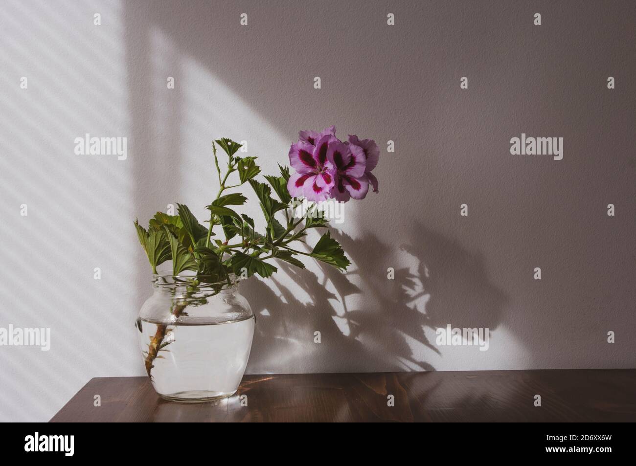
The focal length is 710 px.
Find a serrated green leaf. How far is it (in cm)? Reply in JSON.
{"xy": [180, 255], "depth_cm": 64.5}
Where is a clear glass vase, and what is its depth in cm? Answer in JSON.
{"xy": [195, 338], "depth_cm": 63.2}
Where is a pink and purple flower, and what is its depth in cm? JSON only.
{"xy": [332, 166], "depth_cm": 63.3}
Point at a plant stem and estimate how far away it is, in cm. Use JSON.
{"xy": [159, 339], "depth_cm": 63.7}
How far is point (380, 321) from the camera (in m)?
0.75
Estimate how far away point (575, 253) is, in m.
0.76
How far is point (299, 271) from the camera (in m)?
0.74
